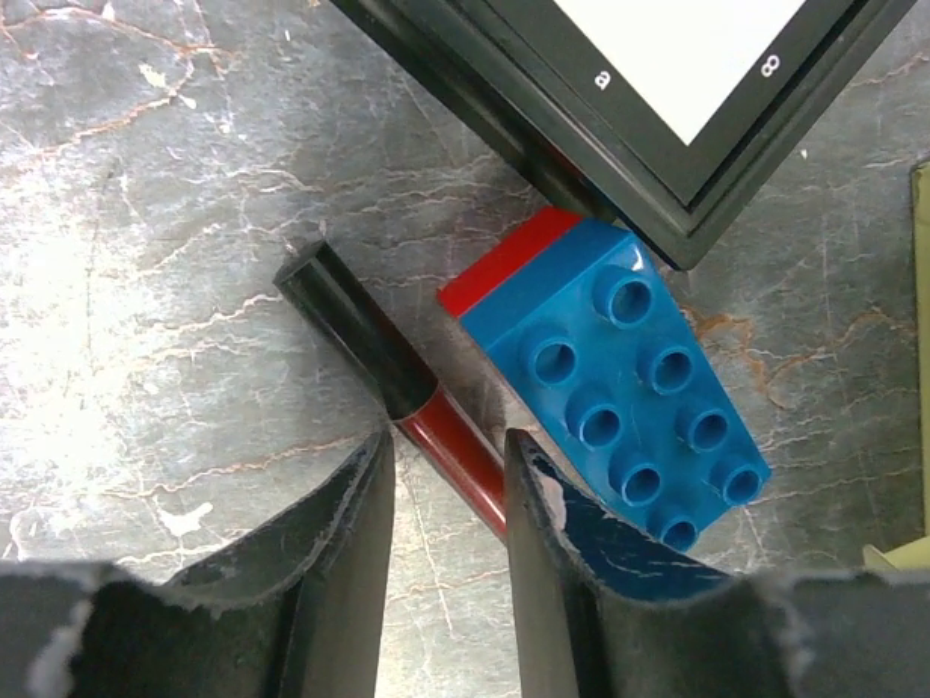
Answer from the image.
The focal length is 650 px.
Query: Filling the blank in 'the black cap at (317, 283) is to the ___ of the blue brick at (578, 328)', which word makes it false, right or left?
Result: right
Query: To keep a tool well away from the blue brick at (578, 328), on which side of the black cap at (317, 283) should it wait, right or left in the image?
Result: left
